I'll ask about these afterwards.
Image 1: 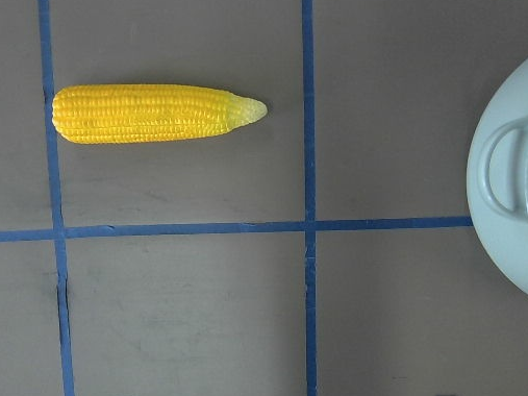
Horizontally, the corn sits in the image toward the left.
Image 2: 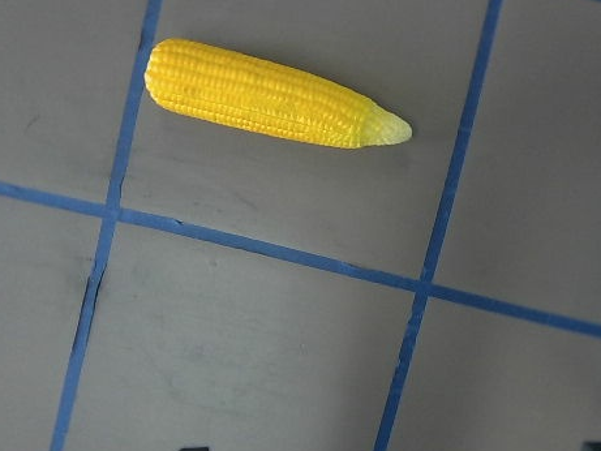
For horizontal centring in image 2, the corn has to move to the right.
